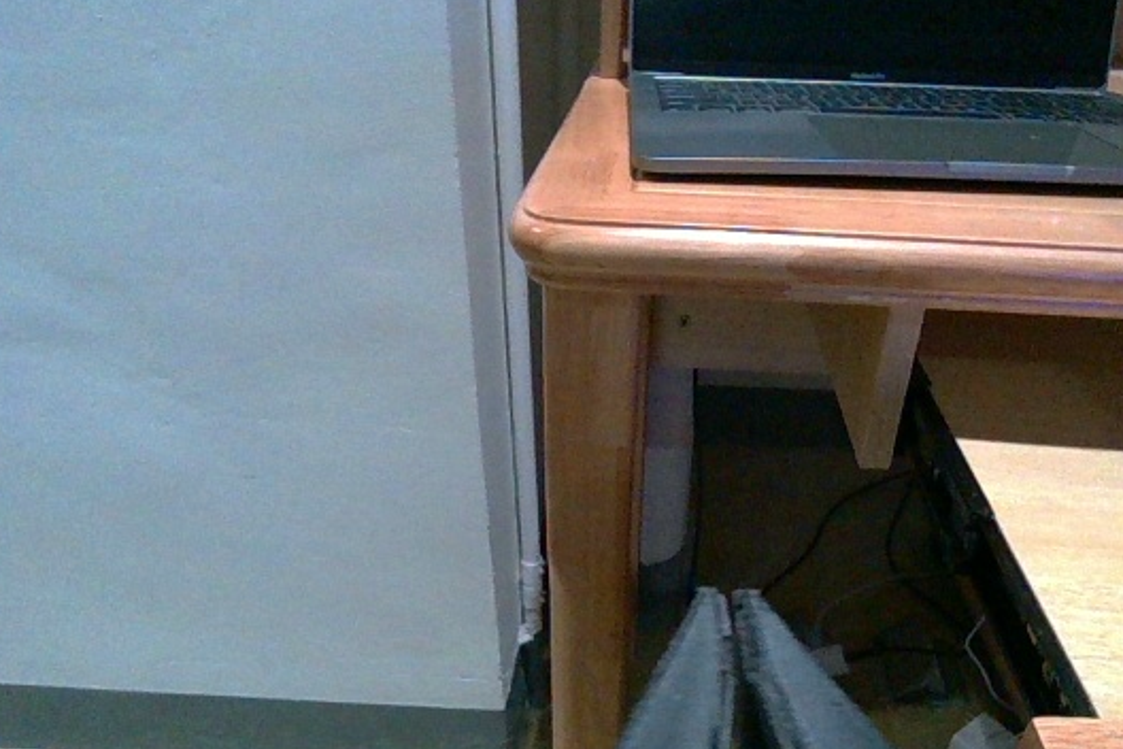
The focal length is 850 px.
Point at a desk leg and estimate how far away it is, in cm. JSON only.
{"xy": [594, 328], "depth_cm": 32.4}
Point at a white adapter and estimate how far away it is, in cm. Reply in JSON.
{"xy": [977, 747], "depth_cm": 101.9}
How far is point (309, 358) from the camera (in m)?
0.67
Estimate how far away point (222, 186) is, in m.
0.60
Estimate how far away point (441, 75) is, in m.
0.57
